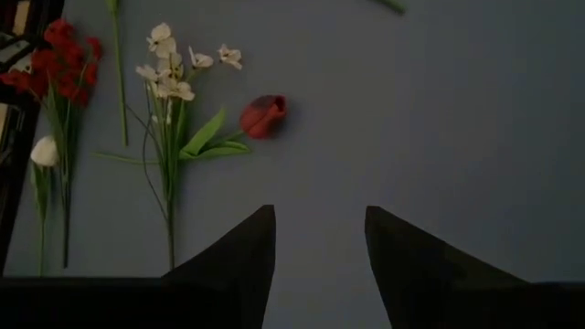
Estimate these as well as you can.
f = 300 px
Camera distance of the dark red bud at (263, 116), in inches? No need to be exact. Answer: 10 in
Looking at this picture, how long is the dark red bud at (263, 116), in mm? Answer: 45 mm
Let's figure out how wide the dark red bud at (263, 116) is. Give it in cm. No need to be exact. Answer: 3 cm
